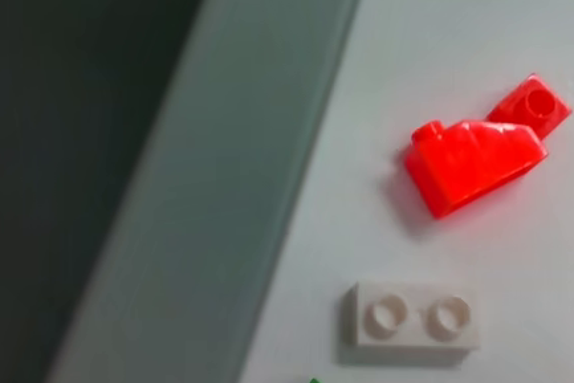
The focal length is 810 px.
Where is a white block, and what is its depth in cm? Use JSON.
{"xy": [398, 313], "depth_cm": 20.1}
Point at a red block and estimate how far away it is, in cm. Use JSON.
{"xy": [534, 106], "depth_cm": 22.7}
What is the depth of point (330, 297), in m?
0.211
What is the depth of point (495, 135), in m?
0.218
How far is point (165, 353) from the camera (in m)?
0.051
